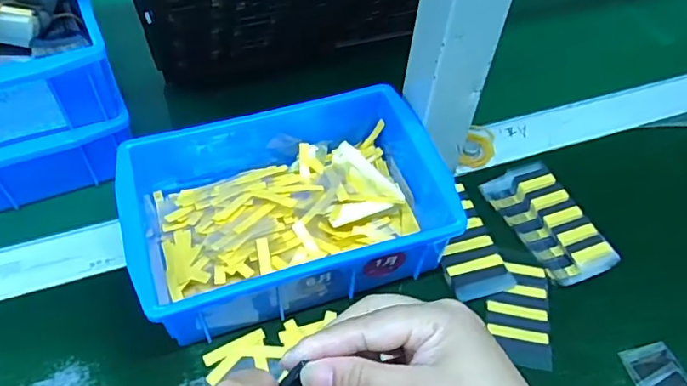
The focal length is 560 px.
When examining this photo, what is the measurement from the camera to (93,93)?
0.364 metres

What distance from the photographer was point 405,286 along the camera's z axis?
0.385 meters

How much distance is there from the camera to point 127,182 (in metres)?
0.351

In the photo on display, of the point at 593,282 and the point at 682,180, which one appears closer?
the point at 593,282

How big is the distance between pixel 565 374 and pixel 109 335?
0.292 metres

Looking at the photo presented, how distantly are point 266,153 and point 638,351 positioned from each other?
290mm

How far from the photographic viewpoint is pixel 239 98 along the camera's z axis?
55.2 centimetres

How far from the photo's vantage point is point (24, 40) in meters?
0.356

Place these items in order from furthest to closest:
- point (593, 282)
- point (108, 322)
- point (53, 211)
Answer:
point (53, 211), point (593, 282), point (108, 322)

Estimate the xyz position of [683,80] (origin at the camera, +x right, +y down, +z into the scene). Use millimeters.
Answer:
(324, -108, 533)

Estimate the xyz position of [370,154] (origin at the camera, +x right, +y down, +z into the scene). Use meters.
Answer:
(0.021, -0.030, 0.435)

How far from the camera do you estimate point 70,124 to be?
14.75 inches

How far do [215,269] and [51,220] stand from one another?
177mm

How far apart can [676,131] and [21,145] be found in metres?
0.513

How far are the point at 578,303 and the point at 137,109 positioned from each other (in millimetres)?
429

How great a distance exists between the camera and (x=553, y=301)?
15.05 inches

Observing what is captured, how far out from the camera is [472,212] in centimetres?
42.2

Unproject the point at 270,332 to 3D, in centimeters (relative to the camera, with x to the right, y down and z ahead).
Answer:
(-4.7, 9.1, 36.2)

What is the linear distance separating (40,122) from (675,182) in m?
0.485

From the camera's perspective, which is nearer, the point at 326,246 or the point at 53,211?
the point at 326,246

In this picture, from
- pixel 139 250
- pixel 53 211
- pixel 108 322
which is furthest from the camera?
pixel 53 211

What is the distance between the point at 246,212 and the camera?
38.6 cm

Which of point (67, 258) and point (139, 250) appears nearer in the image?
point (139, 250)
